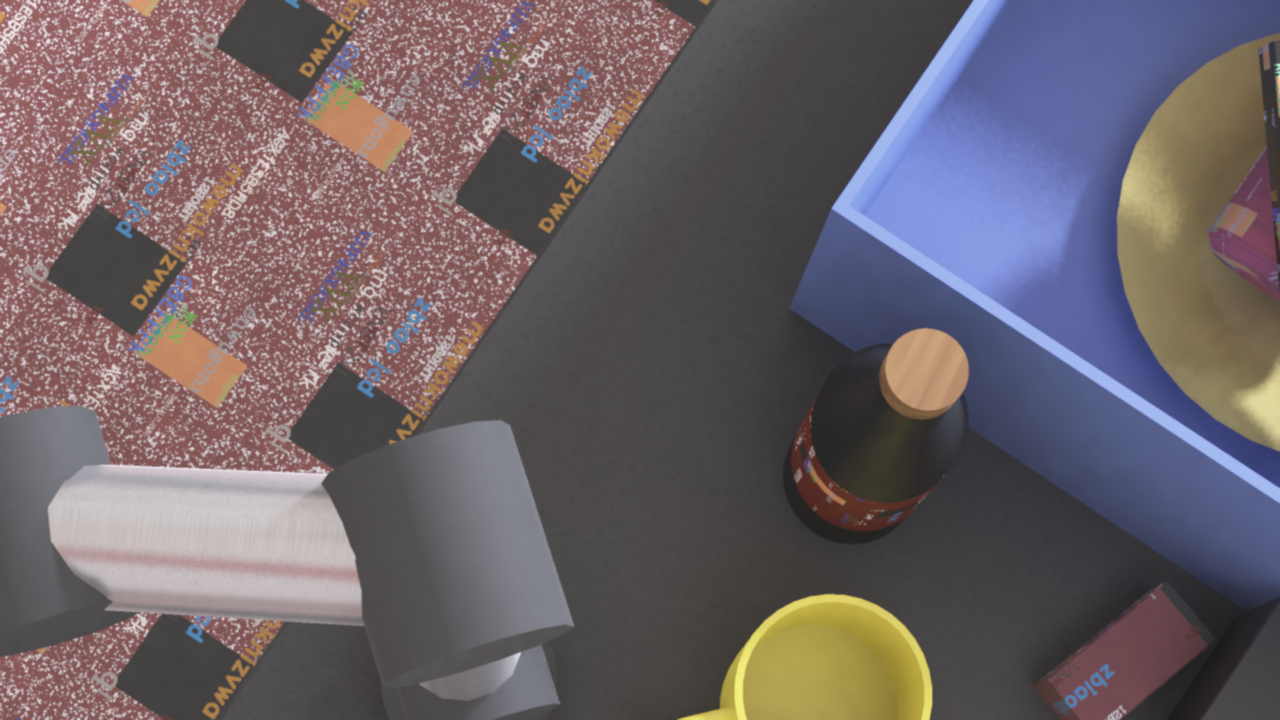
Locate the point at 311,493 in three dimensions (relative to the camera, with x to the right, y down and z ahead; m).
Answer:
(-0.094, 0.038, 0.787)

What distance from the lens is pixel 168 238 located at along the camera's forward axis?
218.1 centimetres

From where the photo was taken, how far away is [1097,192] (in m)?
1.242

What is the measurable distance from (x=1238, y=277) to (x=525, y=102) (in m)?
1.062

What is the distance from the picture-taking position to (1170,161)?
1230mm

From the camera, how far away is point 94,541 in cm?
80.1

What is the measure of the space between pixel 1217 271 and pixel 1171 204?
0.120 feet

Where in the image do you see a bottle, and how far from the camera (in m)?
(879,437), 1.041 m

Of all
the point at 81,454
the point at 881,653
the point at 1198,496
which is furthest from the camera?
the point at 881,653

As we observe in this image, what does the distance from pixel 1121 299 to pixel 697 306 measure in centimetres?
19.0

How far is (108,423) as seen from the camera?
214.9 centimetres

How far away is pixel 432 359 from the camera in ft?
7.121

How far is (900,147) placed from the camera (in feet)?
3.792

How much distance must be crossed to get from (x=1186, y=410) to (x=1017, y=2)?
20.2 centimetres

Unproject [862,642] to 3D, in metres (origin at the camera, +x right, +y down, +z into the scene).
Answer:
(0.096, 0.122, 1.194)

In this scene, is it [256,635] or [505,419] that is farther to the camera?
[256,635]

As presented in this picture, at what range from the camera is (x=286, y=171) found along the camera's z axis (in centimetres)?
219.7

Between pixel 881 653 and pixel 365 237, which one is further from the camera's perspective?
pixel 365 237
